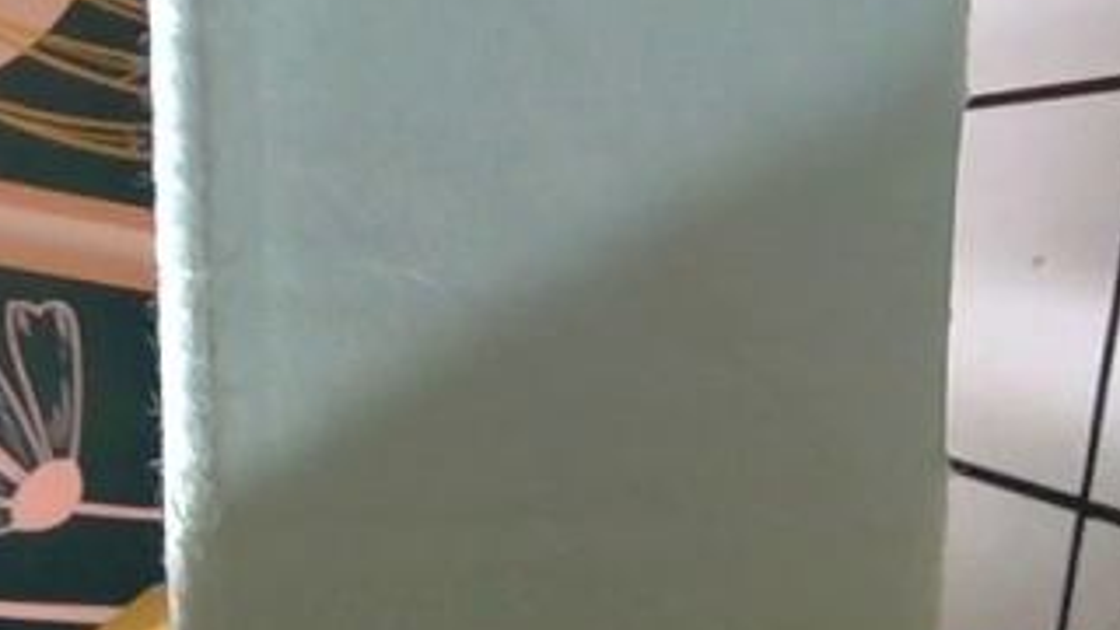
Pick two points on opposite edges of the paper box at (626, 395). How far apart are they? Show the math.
Real size ≈ 4.0 cm
Opposite edges: (166, 395), (943, 395)
Size in pixels = 943 − 166 = 777 px
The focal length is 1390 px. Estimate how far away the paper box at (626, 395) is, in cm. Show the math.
Distance from the camera = focal length × real size ÷ size in pixels = 1390 × 4.0 ÷ 777 = 7.2 cm
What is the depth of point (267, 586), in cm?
7.0
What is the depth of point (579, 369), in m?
0.070
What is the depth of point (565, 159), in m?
0.069
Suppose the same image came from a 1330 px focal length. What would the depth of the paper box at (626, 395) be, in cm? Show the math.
Distance from the camera = focal length × real size ÷ size in pixels = 1330 × 4.0 ÷ 777 = 6.8 cm
